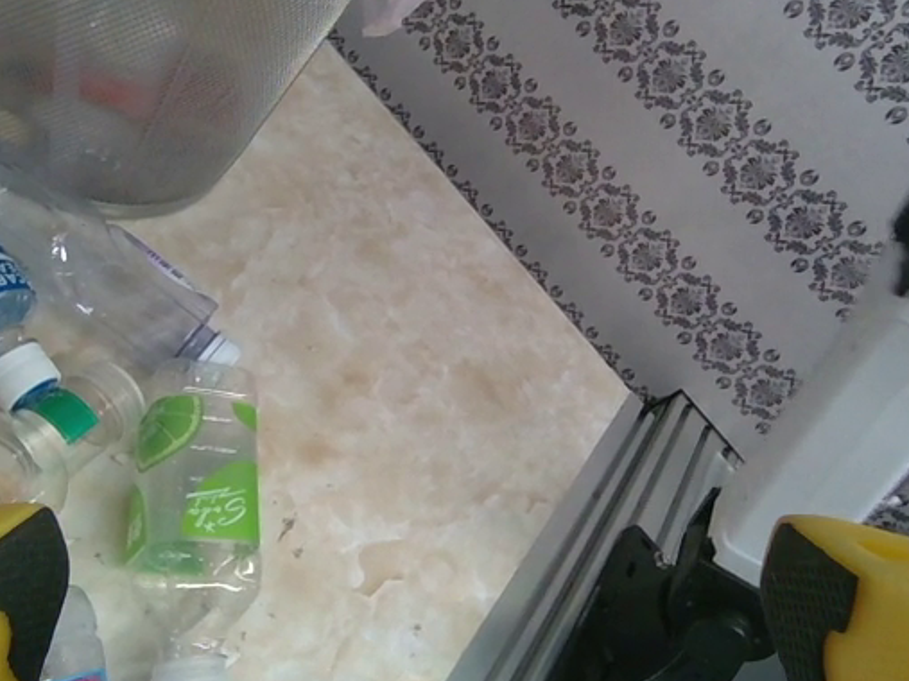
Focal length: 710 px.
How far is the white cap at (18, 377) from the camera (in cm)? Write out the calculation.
True size ≈ 2.3 cm
Opposite edges: (4, 353), (29, 395)
Size in pixels = √((29 − 4)² + (395 − 353)²) = 49 px
Distance = focal length × true size / size in pixels = 710 × 2.3 / 49 = 33.3 cm
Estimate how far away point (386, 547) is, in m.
0.437
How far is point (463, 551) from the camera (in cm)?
46.9
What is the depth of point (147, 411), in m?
0.363
